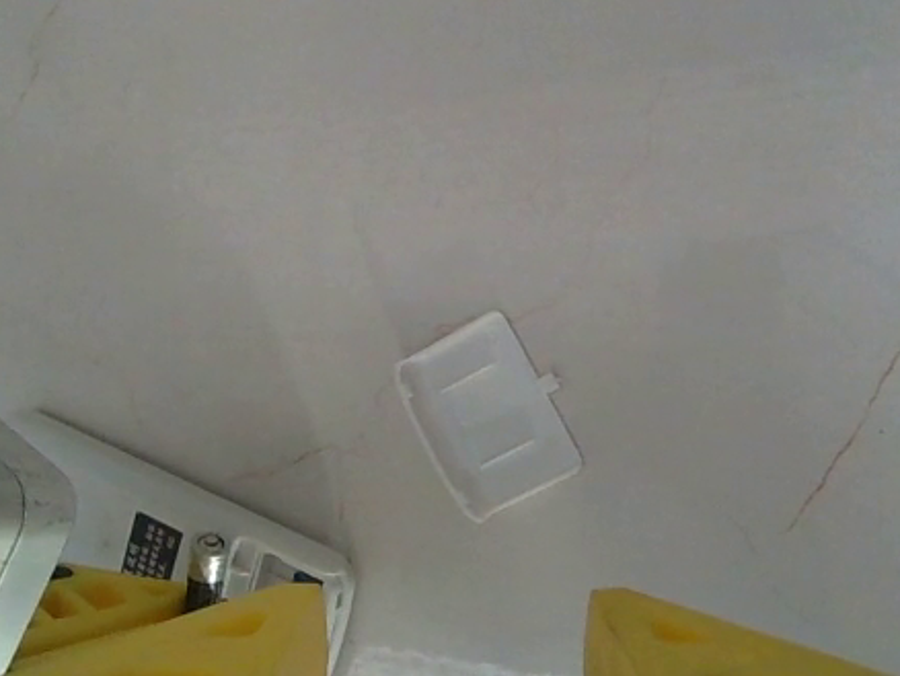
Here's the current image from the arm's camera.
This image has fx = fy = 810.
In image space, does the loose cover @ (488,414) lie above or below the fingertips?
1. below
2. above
2. above
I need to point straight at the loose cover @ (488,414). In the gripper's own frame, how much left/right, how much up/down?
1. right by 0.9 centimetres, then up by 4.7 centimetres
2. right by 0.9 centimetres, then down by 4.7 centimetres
2. right by 0.9 centimetres, then down by 4.7 centimetres
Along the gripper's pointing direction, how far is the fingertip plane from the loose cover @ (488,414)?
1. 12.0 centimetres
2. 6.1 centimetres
1. 12.0 centimetres
